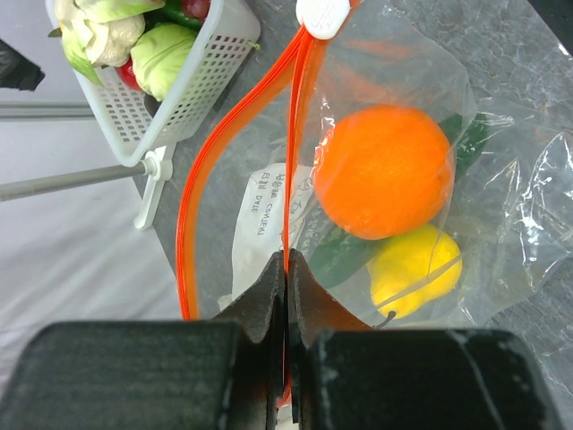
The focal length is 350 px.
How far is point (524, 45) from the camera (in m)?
0.24
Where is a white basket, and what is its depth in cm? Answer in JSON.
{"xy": [229, 31], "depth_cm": 34.9}
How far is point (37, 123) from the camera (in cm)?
73.4
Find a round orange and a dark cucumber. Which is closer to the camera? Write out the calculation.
Round orange: pixel (385, 163), depth ≈ 19.7 cm
Dark cucumber: pixel (345, 254), depth ≈ 26.8 cm
Compare the depths: 19.7 < 26.8
Closer to the camera: round orange
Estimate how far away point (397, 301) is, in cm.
26.4
